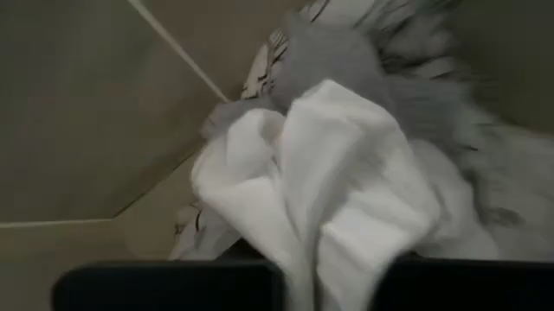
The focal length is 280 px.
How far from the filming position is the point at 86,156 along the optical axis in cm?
17.9

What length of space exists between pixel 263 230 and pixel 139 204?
19.8cm

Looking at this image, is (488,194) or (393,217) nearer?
(393,217)

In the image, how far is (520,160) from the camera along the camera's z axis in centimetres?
14.3

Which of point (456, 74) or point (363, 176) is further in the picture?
point (456, 74)

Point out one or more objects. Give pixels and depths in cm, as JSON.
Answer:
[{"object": "white garment", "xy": [346, 190], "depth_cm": 8.3}]

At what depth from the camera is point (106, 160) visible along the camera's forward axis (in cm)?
18.9

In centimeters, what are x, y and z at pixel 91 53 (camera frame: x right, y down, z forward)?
(-9.3, -5.2, 13.7)

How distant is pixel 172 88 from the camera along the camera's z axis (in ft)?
0.595

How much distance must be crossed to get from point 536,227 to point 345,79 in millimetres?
116

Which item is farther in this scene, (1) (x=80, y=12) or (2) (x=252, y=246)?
(1) (x=80, y=12)

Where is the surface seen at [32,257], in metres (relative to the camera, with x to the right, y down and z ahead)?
(-0.149, 0.060, 0.167)

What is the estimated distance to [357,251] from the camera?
63 mm

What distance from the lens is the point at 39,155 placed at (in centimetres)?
15.9

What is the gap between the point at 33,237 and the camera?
0.176m

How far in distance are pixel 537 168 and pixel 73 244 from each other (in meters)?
0.285

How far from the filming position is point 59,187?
7.14 inches
